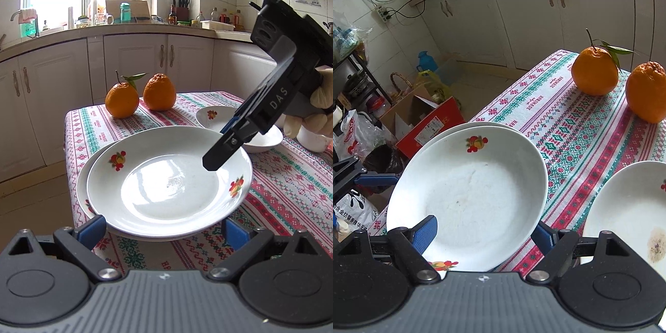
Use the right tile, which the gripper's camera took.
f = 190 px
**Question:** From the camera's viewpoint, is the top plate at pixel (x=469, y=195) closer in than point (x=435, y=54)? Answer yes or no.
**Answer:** Yes.

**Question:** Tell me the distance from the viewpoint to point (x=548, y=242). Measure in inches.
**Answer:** 4.1 in.

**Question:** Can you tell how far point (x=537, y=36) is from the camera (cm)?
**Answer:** 87.4 cm.

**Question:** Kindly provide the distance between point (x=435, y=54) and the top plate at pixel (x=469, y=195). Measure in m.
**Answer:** 1.763 m.

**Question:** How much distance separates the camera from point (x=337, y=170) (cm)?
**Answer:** 18.5 cm.

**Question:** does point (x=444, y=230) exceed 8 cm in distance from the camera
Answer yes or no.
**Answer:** Yes.

